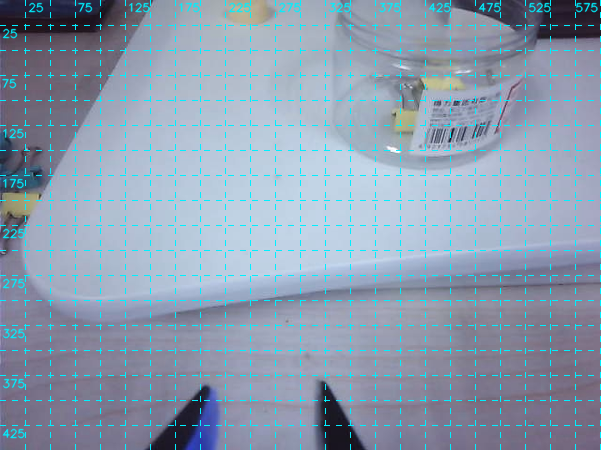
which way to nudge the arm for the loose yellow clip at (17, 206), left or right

Pretty sure it's left.

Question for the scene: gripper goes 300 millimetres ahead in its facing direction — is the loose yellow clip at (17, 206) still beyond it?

No.

